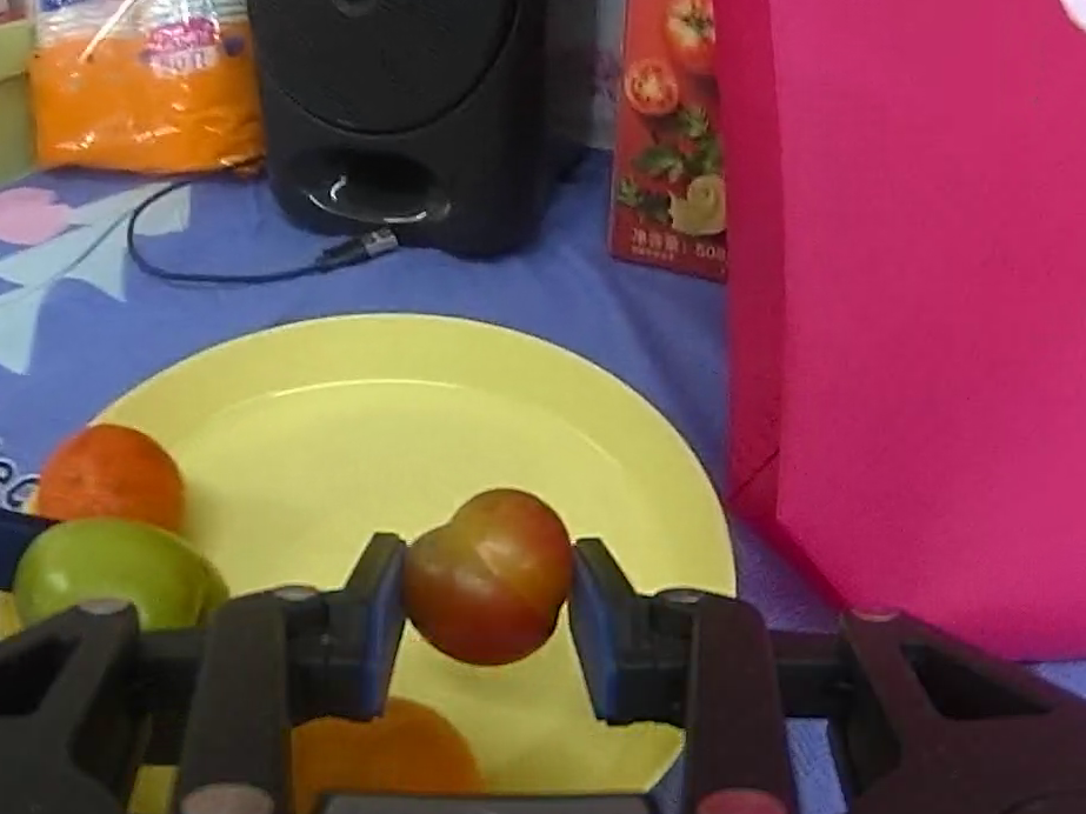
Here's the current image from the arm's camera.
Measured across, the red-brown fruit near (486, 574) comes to 2.7 cm.
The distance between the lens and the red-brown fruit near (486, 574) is 12.5 cm.
